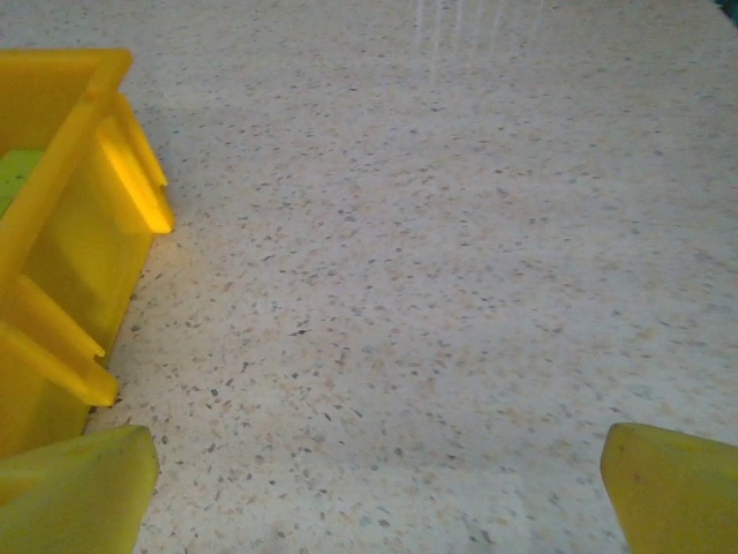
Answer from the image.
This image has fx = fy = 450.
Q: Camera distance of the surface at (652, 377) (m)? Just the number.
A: 0.185
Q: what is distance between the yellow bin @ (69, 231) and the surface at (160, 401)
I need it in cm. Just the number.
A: 7.3
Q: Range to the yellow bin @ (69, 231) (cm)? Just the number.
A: 15.7
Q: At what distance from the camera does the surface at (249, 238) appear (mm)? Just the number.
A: 229
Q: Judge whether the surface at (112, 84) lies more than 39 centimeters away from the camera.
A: No
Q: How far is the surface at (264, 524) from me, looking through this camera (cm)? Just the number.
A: 15.5
